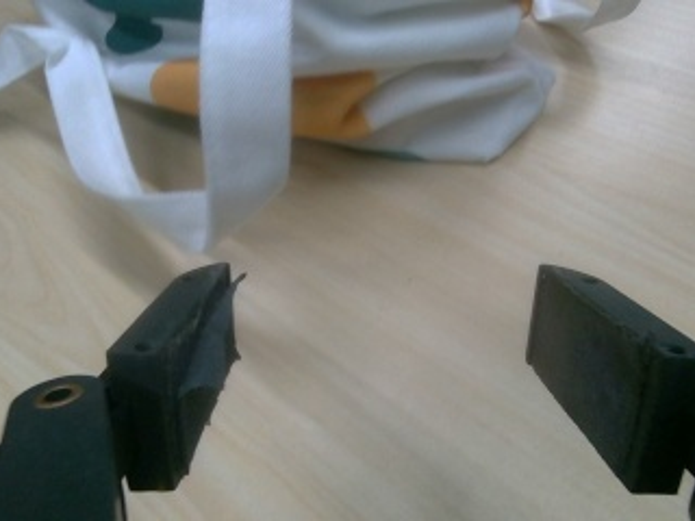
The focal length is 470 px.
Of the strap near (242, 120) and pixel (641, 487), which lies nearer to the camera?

pixel (641, 487)

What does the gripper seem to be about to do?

It seems to be reaching toward a fabric bag, perhaps to grasp or move it.

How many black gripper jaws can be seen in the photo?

There are two black gripper jaws.

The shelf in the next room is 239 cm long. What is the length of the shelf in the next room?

239 cm

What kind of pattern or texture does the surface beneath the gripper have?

A light wood grain

